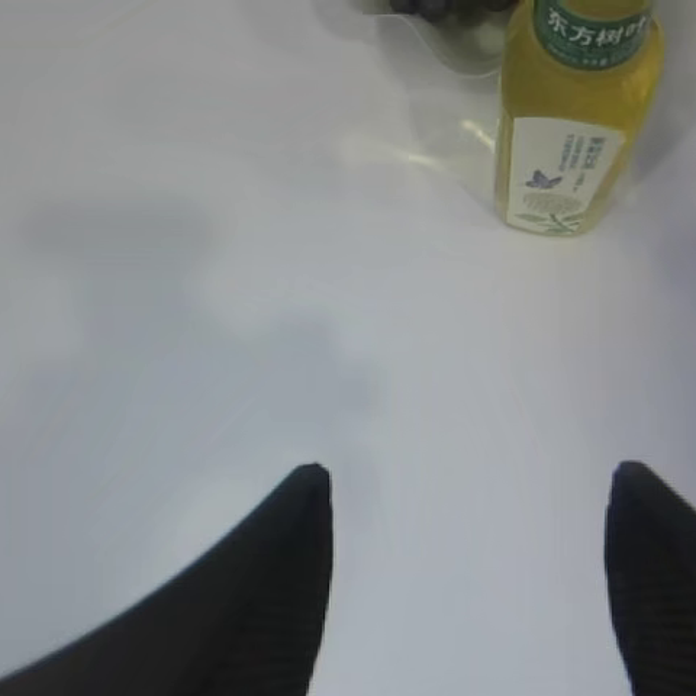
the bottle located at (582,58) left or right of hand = Right.
